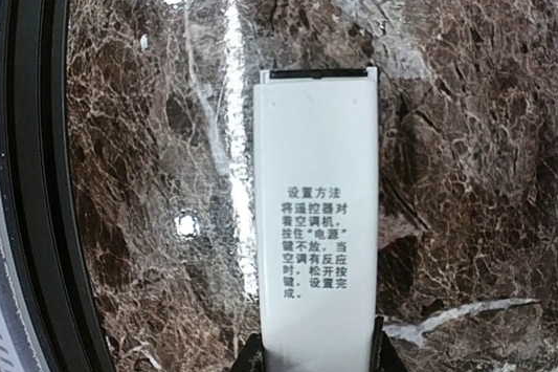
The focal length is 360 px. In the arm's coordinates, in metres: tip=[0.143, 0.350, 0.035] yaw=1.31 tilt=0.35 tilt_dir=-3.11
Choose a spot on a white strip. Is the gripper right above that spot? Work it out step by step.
White strip: pixel (413, 333)
Going straight down, the gripper lands at: (317, 348)
Error right in the picture: about 0.031 m
Error up in the picture: about -0.009 m, after correcting for the viewing angle (in raw pixels, the point is above the landing spot)
Picture right, in the arm's axes = (cos(yaw), sin(yaw)) = (cos(1.31), sin(1.31)) = (0.258, 0.966)
Picture up, in the arm's axes = (-sin(yaw), cos(yaw)) = (-0.966, 0.258)
Move = error right * picture right + error up * picture up = 0.031 * (0.258, 0.966) + (-0.009) * (-0.966, 0.258) = (0.017, 0.028) m
Target = tip + move = (0.143, 0.350) + (0.017, 0.028) = (0.160, 0.378) m
Length of the move = sqrt(0.017^2 + 0.028^2) = 0.033 m
Lined up (within 0.02 m)? 0.033 >= 0.02, so no
